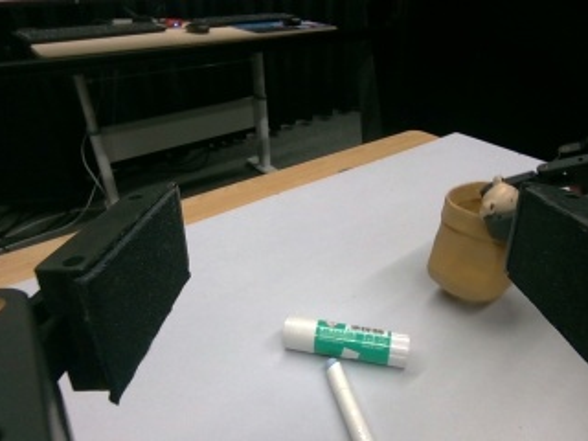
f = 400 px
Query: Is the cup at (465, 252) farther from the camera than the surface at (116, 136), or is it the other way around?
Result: the surface at (116, 136)
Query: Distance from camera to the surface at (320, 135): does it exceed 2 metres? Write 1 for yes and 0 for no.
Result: 1
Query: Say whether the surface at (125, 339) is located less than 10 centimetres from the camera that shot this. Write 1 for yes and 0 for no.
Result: 1
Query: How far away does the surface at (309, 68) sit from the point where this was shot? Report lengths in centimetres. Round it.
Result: 247 centimetres
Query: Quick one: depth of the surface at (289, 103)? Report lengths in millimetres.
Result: 2500 millimetres
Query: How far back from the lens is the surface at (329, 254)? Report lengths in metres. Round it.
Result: 0.43 metres
